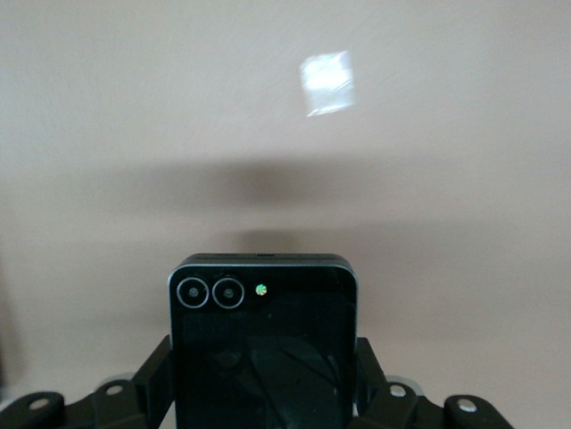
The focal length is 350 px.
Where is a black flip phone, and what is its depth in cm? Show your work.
Position in the image: (264, 337)
Endpoints: (171, 341), (355, 341)
Apparent span = 355 - 171 = 184 px
Physical span ≈ 7.0 cm
Depth = focal length × physical span / apparent span = 350 × 7.0 / 184 = 13.3 cm
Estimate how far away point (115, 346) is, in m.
0.243
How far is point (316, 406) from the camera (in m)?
0.134
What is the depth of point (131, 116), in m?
0.204
